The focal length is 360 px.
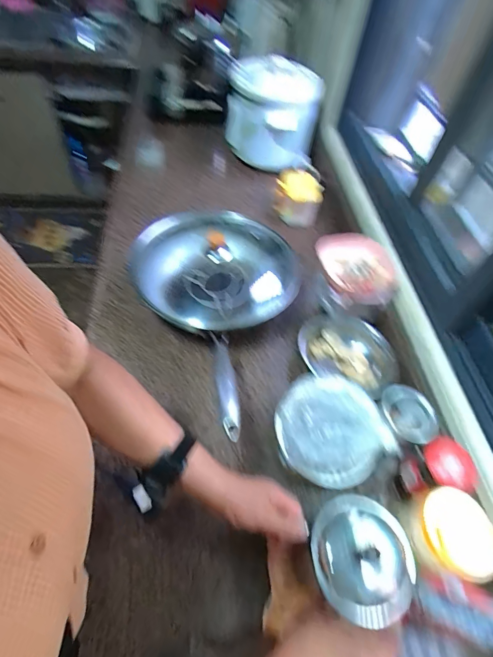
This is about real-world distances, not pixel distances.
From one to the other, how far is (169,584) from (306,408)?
1.002ft

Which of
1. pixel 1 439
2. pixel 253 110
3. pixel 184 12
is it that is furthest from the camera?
pixel 184 12

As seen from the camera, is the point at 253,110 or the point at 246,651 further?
the point at 253,110

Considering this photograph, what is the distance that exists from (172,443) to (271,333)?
14.27 inches

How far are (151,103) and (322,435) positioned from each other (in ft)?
4.284

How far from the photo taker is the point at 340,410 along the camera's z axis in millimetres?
561

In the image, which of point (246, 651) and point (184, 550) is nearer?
point (246, 651)

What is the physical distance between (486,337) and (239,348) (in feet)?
1.390

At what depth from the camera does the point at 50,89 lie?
1.931m

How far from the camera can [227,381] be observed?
0.553m

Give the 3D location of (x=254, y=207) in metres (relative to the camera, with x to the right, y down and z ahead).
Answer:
(0.024, -0.351, 1.049)

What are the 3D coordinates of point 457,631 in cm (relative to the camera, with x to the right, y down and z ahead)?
(24.6, 35.4, 42.3)

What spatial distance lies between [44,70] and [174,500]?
2.303 m

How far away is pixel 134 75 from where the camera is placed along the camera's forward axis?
1.536 metres

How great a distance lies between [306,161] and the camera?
1043 millimetres

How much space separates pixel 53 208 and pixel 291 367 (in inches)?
74.99

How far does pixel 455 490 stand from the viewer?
47.6 cm

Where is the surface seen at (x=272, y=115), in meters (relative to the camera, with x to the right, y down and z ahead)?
(0.066, -0.553, 0.939)

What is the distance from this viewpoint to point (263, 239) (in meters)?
0.823

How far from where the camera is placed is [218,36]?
3.672ft

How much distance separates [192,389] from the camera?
0.675 m

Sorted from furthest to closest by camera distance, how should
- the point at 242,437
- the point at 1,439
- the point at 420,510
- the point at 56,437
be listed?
1. the point at 242,437
2. the point at 420,510
3. the point at 56,437
4. the point at 1,439
